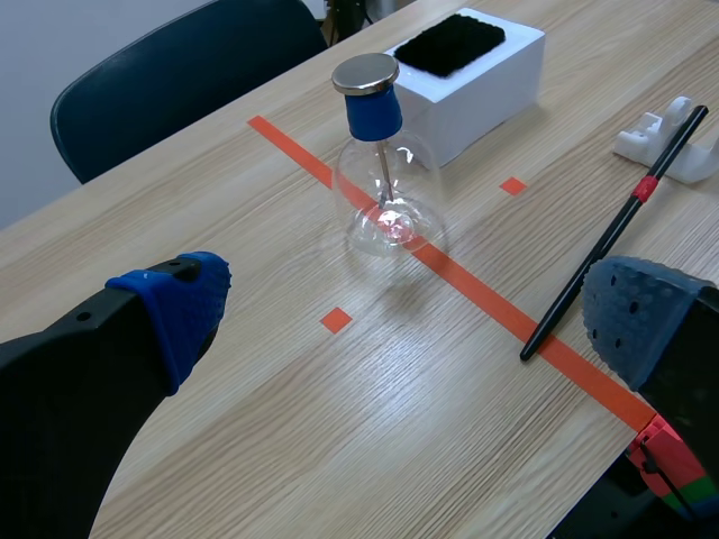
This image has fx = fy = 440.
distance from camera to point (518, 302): 13.8 inches.
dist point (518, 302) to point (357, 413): 6.0 inches.
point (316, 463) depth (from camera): 11.9 inches.
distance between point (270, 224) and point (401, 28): 16.1 inches.
